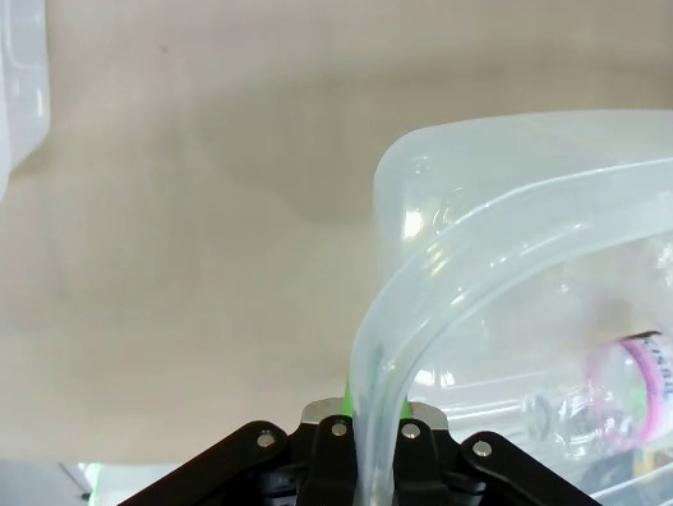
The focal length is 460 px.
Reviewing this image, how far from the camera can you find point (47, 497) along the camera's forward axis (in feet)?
5.356

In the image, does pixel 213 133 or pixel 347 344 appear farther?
pixel 347 344

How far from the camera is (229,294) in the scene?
1.032ft

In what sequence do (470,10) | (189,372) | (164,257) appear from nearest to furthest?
(470,10), (164,257), (189,372)

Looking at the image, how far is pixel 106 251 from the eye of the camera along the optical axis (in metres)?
0.290

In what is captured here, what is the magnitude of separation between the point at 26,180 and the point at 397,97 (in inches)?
9.88

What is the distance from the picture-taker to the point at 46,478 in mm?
1583

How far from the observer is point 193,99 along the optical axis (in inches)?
10.16

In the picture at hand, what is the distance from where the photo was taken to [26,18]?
205 millimetres

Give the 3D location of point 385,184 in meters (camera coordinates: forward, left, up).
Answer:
(0.292, -0.031, 0.044)

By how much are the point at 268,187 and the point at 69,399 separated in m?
0.253

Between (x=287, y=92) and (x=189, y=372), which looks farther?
(x=189, y=372)

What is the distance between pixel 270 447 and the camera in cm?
10.0

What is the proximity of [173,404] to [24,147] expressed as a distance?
0.228 metres

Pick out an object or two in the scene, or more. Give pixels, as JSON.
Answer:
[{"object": "pink label", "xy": [653, 392]}]

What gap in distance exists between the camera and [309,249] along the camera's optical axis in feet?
1.013

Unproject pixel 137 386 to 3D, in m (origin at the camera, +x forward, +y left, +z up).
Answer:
(0.338, 0.161, -0.106)

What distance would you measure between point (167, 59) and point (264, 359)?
0.728ft
